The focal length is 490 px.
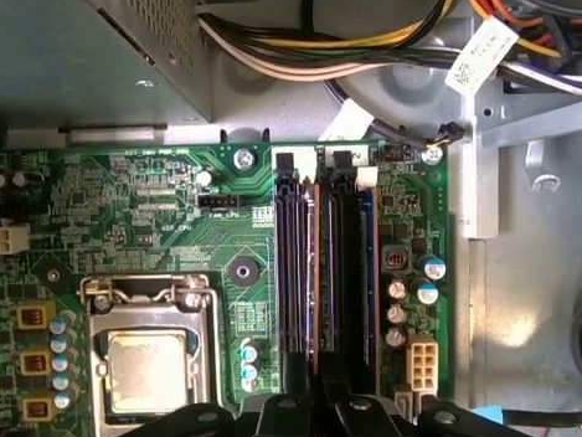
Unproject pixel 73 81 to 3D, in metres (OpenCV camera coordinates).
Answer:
(-0.052, -0.033, 0.116)

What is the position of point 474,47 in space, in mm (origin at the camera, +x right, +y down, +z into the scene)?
(60, -56, 163)

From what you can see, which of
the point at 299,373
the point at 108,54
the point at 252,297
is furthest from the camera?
the point at 252,297

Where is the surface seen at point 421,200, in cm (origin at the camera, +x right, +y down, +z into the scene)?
(5.1, -0.7, 19.3)

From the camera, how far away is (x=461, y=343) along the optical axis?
20.8 cm

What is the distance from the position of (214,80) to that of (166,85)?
0.076 meters

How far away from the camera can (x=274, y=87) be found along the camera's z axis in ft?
0.645

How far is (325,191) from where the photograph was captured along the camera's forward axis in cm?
17.5

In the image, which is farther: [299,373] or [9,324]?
[9,324]

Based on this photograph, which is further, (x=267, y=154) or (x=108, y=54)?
(x=267, y=154)

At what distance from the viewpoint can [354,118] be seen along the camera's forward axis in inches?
7.54

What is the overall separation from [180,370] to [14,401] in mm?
70

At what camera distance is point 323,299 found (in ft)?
0.567

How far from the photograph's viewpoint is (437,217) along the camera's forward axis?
0.193 metres

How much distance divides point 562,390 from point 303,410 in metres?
0.156

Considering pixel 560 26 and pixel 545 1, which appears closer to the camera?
pixel 545 1

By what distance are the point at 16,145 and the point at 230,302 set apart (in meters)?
0.106

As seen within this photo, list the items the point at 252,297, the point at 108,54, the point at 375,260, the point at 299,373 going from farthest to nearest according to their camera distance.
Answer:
the point at 252,297
the point at 375,260
the point at 299,373
the point at 108,54

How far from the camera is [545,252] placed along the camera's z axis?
212mm

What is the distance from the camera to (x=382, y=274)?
7.28 inches

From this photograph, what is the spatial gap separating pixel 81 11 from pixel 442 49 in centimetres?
14.9

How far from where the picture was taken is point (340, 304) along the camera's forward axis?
0.173 m

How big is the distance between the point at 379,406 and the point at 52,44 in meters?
0.103
